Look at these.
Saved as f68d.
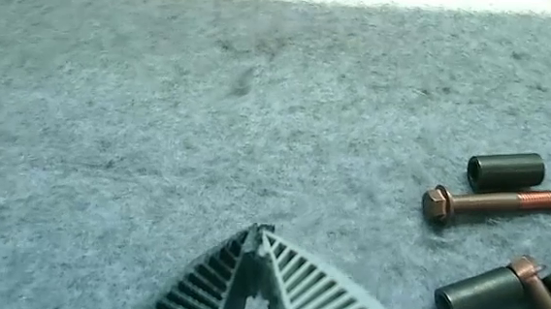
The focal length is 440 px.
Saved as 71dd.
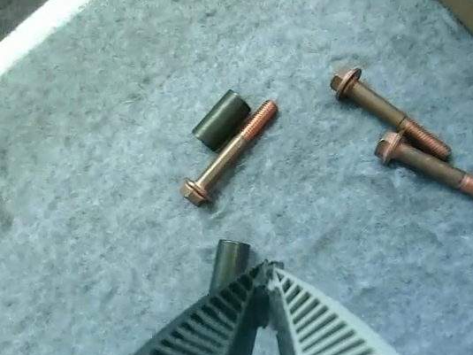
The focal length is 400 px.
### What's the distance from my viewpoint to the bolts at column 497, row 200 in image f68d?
22.5 centimeters.

